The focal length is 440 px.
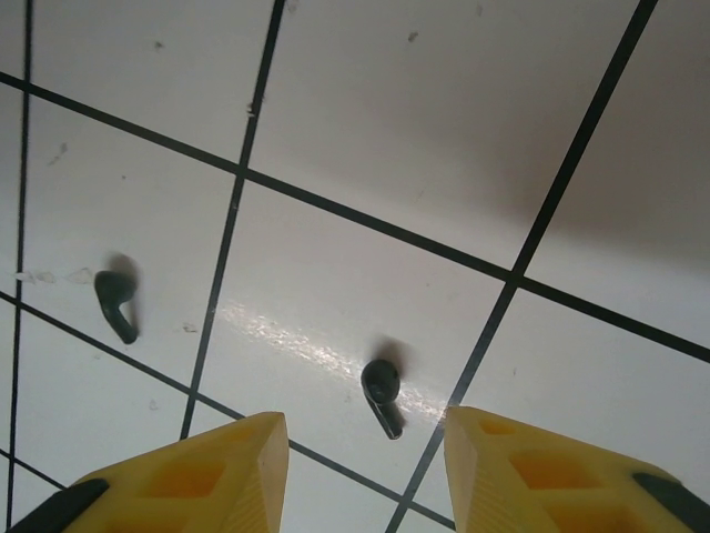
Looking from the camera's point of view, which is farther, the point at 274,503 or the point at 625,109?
the point at 625,109

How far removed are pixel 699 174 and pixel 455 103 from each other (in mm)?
68

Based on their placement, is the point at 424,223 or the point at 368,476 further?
the point at 368,476

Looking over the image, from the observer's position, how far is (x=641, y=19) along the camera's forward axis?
4.39 inches

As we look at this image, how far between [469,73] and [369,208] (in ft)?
0.164

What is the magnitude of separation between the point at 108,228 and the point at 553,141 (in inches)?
6.66

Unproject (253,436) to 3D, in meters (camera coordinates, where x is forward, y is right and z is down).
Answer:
(0.077, -0.018, 0.029)

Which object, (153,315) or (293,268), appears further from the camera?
(153,315)

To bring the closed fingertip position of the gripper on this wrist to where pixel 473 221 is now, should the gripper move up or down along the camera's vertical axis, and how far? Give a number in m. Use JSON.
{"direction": "up", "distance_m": 0.050}

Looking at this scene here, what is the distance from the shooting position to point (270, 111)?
147 millimetres

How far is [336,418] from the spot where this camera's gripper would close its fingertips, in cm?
8.2

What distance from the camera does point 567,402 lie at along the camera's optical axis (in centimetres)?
14.3

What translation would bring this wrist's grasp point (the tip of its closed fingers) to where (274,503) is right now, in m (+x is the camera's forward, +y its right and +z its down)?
(-0.011, -0.017, 0.009)

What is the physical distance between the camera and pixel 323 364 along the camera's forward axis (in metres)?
0.167

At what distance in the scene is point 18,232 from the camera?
196 millimetres

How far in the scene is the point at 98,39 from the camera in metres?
0.158

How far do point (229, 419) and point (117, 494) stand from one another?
0.134 metres

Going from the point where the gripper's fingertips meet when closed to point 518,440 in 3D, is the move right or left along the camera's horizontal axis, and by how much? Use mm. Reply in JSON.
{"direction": "right", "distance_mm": 25}

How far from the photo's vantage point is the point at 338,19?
0.435ft

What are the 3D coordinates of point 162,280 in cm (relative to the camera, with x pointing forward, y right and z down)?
(17.9, -7.9, 0.4)

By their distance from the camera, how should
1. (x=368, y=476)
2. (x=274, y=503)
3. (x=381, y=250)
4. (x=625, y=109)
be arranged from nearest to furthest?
(x=274, y=503) → (x=625, y=109) → (x=381, y=250) → (x=368, y=476)

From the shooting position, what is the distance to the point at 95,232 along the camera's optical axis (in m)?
0.182

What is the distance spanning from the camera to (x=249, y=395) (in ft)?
0.595

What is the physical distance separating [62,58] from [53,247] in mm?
78

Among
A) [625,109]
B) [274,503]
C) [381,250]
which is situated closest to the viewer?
[274,503]

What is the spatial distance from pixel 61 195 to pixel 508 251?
179mm

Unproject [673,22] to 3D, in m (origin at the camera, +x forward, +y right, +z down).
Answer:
(0.110, 0.081, -0.063)
